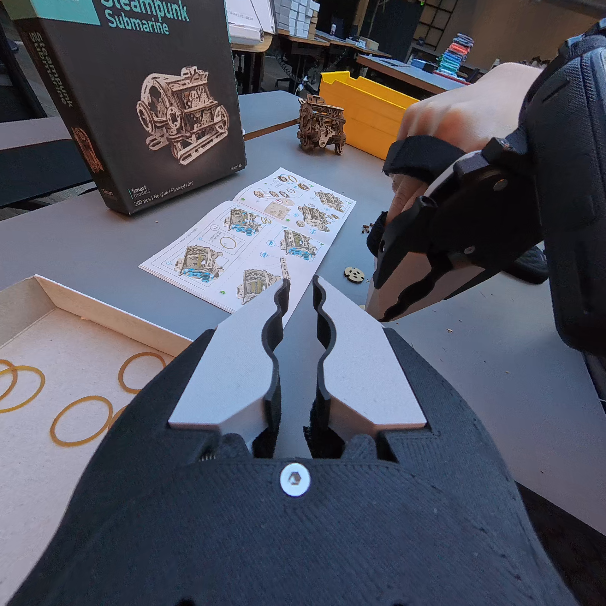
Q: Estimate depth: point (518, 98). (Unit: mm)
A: 147 millimetres
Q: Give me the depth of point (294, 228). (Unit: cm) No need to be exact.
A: 33 centimetres
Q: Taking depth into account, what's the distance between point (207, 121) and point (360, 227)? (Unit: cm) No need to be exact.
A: 23 centimetres
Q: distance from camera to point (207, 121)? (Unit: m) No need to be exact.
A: 0.30 metres
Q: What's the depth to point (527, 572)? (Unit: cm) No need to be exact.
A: 4 centimetres
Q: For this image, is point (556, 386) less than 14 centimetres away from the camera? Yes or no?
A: no
